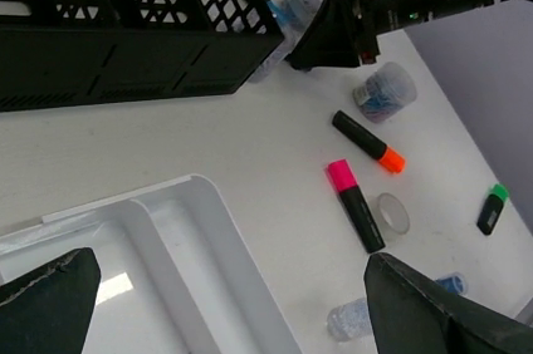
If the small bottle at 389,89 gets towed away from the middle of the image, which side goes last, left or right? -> left
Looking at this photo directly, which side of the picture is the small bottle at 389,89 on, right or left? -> right
